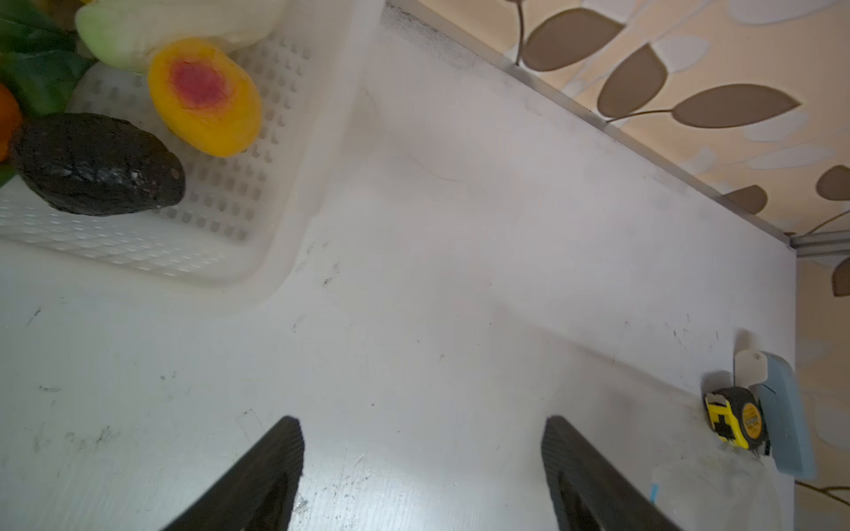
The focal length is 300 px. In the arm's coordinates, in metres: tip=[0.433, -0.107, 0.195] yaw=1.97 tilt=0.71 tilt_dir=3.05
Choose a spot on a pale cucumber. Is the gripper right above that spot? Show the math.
Pale cucumber: pixel (137, 28)
Spot straight below the gripper: (342, 359)
Gap right in the picture ≈ -0.136 m
Gap up in the picture ≈ 0.198 m
Picture right, in the arm's axes = (cos(yaw), sin(yaw)) = (cos(1.97), sin(1.97)) = (-0.389, 0.921)
Picture up, in the arm's axes = (-sin(yaw), cos(yaw)) = (-0.921, -0.389)
Move = gap right × picture right + gap up × picture up = -0.136 × (-0.389, 0.921) + 0.198 × (-0.921, -0.389) = (-0.129, -0.202) m
Goal = tip + move = (0.433, -0.107) + (-0.129, -0.202) = (0.304, -0.309) m
Length of the move = √((-0.129)² + (-0.202)²) = 0.240 m
Lined up (within 0.02 m)? 0.240 ≥ 0.02, so no
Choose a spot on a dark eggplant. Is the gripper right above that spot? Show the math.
Dark eggplant: pixel (96, 169)
Spot straight below the gripper: (342, 359)
Gap right in the picture ≈ -0.144 m
Gap up in the picture ≈ 0.111 m
Picture right, in the arm's axes = (cos(yaw), sin(yaw)) = (cos(1.97), sin(1.97)) = (-0.389, 0.921)
Picture up, in the arm's axes = (-sin(yaw), cos(yaw)) = (-0.921, -0.389)
Move = gap right × picture right + gap up × picture up = -0.144 × (-0.389, 0.921) + 0.111 × (-0.921, -0.389) = (-0.046, -0.176) m
Goal = tip + move = (0.433, -0.107) + (-0.046, -0.176) = (0.387, -0.283) m
Length of the move = √((-0.046)² + (-0.176)²) = 0.182 m
Lined up (within 0.02 m)? 0.182 ≥ 0.02, so no
